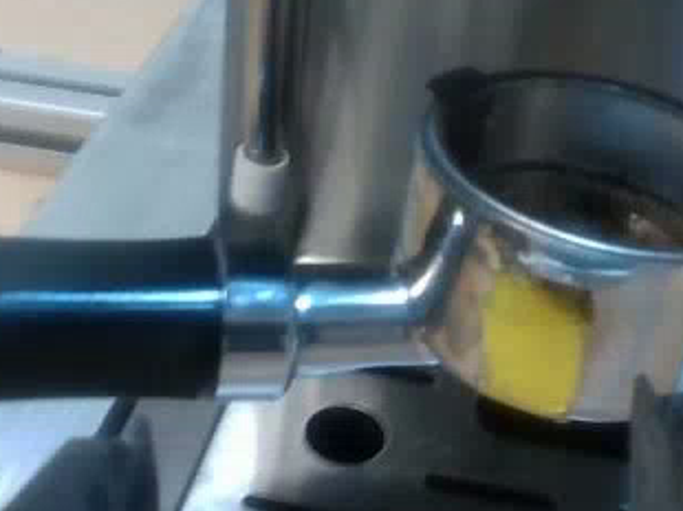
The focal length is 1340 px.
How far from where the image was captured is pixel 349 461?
30.5cm

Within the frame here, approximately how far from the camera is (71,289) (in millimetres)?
203

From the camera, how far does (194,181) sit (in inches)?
15.68

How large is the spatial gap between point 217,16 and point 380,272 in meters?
0.278

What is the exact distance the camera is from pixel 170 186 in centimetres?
39.5

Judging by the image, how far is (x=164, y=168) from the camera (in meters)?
0.403

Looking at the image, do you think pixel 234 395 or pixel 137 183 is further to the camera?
pixel 137 183

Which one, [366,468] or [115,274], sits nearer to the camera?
[115,274]

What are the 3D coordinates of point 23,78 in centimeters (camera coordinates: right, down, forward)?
(-11.4, -6.4, 48.6)

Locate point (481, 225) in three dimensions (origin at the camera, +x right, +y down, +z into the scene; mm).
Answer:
(21, -4, 197)

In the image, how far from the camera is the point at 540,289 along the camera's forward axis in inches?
7.82

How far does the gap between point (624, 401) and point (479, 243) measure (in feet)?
0.118

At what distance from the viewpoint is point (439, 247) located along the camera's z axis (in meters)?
0.207

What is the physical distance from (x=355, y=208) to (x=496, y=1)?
0.070 metres

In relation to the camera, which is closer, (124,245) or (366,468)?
(124,245)

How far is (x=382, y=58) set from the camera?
0.320 m

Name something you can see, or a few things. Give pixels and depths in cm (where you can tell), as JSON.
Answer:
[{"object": "steam wand", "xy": [267, 23], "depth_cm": 31.1}, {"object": "metal holder", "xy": [600, 243]}]

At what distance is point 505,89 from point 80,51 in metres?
0.345
